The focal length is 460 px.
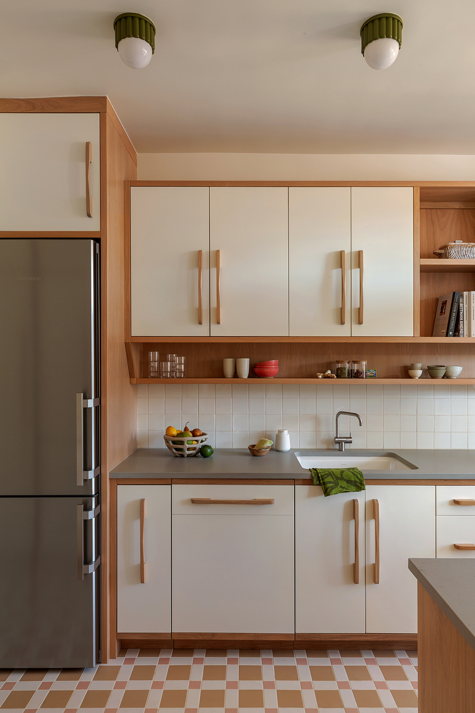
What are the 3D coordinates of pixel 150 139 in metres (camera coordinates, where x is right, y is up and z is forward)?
(-0.50, 1.23, 2.59)

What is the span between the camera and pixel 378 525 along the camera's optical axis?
218 cm

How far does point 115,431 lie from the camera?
7.46 feet

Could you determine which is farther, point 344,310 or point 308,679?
point 344,310

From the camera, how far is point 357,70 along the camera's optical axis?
192cm

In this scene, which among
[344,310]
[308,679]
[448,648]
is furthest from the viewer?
[344,310]

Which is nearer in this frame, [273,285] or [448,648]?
[448,648]

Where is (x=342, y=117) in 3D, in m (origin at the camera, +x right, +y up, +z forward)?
(0.54, 1.21, 2.31)

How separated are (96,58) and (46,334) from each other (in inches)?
45.9

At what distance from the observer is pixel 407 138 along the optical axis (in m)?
2.57

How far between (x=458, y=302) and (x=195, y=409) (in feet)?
5.42

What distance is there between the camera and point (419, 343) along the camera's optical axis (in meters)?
2.74

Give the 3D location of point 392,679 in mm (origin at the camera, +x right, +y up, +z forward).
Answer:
(696, -1447, 2041)

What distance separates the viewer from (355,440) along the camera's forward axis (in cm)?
280

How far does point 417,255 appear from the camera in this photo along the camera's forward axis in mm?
2492

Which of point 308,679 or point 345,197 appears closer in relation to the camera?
point 308,679

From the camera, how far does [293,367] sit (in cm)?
281

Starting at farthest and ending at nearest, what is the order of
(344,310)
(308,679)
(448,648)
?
(344,310) > (308,679) > (448,648)

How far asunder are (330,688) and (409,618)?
512 millimetres

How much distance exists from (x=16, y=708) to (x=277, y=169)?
295 cm

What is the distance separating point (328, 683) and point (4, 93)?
3038mm

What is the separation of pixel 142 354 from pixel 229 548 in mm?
1242

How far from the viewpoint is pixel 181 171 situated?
109 inches
